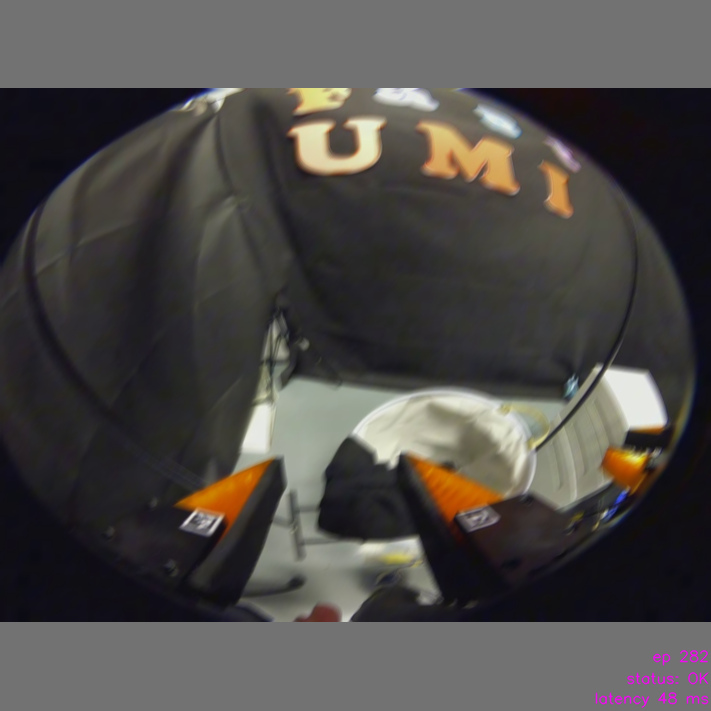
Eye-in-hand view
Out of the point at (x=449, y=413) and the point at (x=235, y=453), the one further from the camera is the point at (x=235, y=453).
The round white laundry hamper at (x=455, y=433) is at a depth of 56.3 cm.
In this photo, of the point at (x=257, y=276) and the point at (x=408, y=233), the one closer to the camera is the point at (x=408, y=233).
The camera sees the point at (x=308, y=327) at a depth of 99.3 cm.
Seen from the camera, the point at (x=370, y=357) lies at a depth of 104.1 cm.
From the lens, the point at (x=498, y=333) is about 85.0 cm away.
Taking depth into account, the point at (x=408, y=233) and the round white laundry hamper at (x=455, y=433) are 69.4 cm apart.
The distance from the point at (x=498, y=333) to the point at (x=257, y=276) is 98.5 cm.
